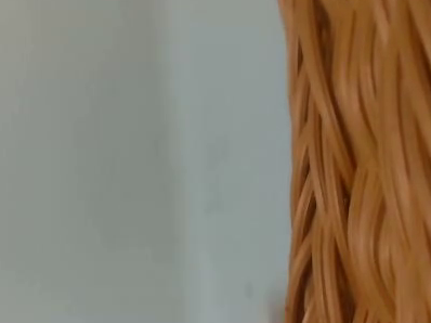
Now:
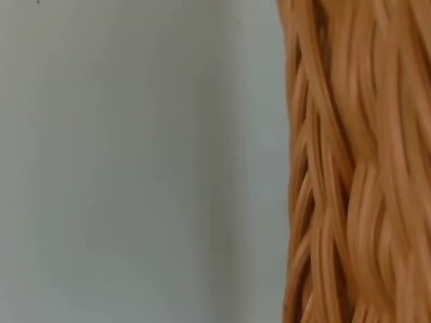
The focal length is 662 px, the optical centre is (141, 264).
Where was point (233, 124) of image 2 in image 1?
[121, 317]
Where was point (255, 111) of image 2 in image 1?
[141, 300]
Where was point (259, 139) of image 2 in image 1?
out of view
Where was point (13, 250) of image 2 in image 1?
out of view
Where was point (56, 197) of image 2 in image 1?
out of view
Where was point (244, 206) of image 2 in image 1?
out of view
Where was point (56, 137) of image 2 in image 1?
out of view
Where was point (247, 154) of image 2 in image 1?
out of view
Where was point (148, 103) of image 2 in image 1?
out of view
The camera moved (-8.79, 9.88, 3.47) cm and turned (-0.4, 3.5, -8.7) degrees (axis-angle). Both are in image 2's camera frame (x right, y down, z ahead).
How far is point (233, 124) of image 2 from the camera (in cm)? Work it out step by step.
Match in image 1: (121, 317)
Lens distortion: small
With the camera's turn undone = (121, 317) rotated by (0.4, -3.5, 8.7) degrees = (73, 306)
Parallax in y = 306 - 124 = 182 px
Pixels from centre = 306 - 264 = 42 px
Depth = (focal length * move down - pixels from centre * move ahead) / parallax = (662 * 9.88 - 42 * 3.47) / 182 = (6540.56 - 145.74) / 182 = 6394.82 / 182 = 35.1 cm
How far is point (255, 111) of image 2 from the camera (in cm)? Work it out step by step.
Match in image 1: (141, 300)
Lens distortion: small
With the camera's turn undone = (141, 300) rotated by (0.4, -3.5, 8.7) degrees = (96, 292)
Parallax in y = 292 - 111 = 181 px
Pixels from centre = 292 - 264 = 28 px
Depth = (focal length * move down - pixels from centre * move ahead) / parallax = (662 * 9.88 - 28 * 3.47) / 181 = (6540.56 - 97.16) / 181 = 6443.4 / 181 = 35.6 cm
